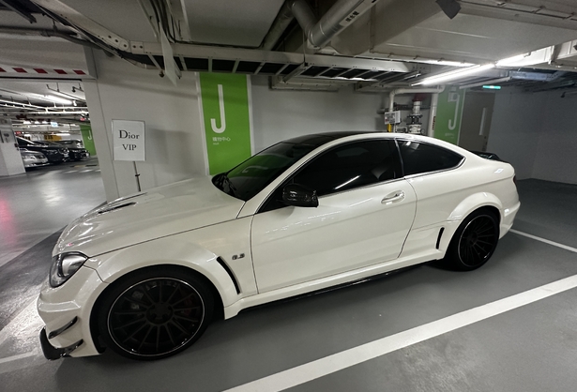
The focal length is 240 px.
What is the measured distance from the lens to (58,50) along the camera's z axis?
3109 mm

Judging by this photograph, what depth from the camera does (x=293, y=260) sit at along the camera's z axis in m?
1.71

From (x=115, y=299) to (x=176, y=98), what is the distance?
349 centimetres

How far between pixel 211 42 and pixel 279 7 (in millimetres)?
1097

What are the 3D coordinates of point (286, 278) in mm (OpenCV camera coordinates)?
(-14, 590, 1730)

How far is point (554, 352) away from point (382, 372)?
1.17 metres

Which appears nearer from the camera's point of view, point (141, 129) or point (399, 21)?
point (399, 21)

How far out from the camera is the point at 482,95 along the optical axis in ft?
21.0

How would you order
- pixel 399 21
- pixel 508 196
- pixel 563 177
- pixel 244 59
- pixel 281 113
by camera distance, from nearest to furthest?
pixel 399 21
pixel 508 196
pixel 244 59
pixel 281 113
pixel 563 177

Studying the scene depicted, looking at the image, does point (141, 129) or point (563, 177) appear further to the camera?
point (563, 177)

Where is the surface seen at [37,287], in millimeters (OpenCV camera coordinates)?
(-2509, 912, 2372)

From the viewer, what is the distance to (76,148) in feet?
53.4

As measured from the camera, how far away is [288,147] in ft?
7.27

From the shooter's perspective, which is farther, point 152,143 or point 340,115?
point 340,115

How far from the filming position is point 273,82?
4.43 meters

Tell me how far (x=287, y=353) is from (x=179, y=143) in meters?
3.72

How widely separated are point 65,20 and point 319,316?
11.5ft

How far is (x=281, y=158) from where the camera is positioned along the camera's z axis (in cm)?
204

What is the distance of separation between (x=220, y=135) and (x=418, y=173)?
3.04 metres

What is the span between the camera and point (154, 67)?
3.48m

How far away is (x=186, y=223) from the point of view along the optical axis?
1.52 meters

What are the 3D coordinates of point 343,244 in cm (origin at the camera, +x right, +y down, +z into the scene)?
(42, 36, 182)

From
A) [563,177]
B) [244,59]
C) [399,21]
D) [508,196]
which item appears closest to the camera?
[399,21]
